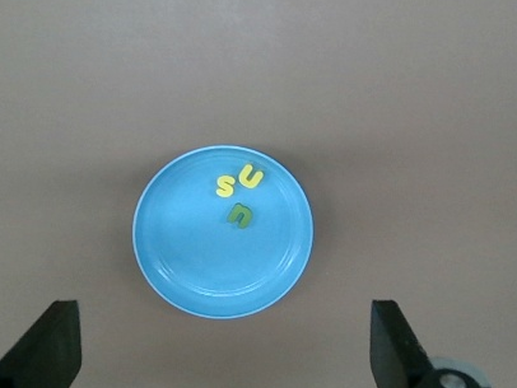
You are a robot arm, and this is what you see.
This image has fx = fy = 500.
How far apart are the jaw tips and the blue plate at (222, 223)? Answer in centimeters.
40.0 cm, roughly.
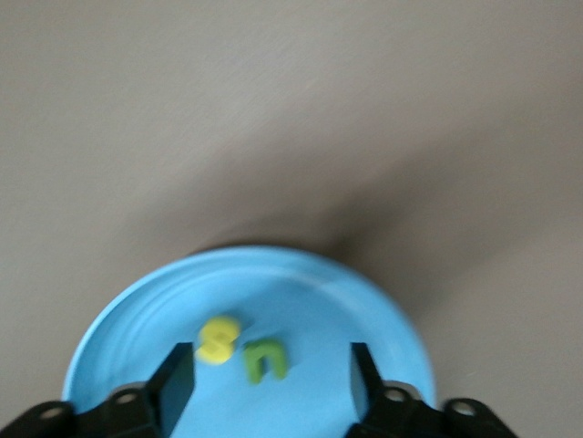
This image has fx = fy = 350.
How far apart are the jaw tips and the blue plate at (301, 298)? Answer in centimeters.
3.8 cm, roughly.
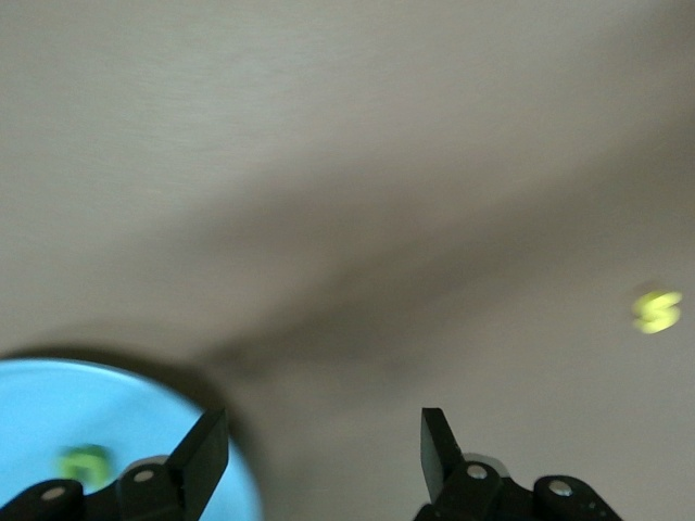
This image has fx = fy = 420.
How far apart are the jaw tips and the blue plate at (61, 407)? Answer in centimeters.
14.6 cm, roughly.
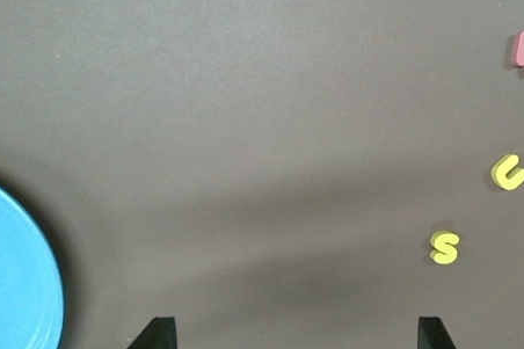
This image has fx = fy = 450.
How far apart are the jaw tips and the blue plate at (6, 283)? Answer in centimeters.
23.8 cm, roughly.
